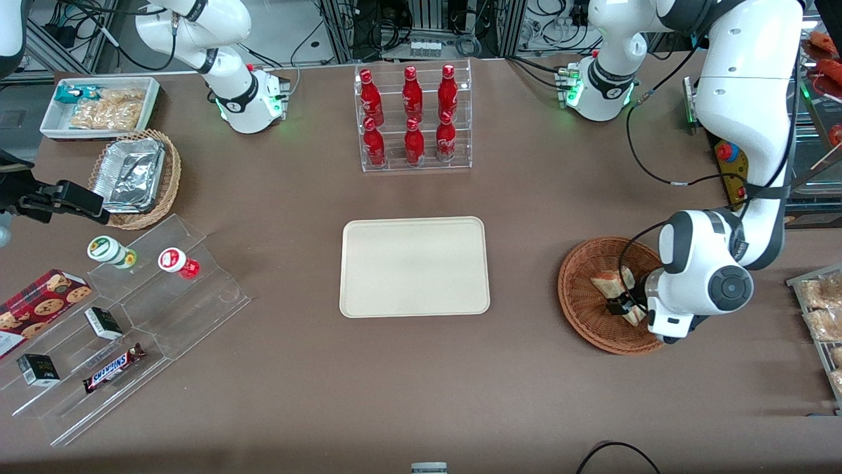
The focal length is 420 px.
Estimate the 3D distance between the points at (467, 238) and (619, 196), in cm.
43.6
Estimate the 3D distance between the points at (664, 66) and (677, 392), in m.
0.97
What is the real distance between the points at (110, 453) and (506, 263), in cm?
104.4
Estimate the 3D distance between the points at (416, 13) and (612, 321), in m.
1.81
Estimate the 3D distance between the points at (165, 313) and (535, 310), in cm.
95.4
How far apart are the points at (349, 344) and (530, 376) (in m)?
0.44
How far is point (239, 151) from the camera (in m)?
1.29
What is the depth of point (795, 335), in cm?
101.2
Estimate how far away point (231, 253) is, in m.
1.16
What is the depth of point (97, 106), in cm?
129.7
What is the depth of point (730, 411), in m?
0.96
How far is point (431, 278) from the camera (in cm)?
110.4
